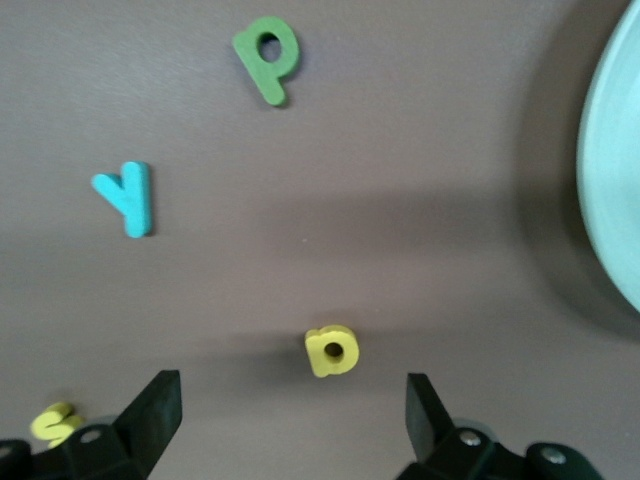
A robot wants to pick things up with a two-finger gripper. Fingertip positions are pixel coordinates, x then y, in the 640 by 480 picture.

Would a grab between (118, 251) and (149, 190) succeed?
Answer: No

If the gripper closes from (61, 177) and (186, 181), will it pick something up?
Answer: Yes

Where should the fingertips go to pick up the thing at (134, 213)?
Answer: [[52, 184], [199, 206]]

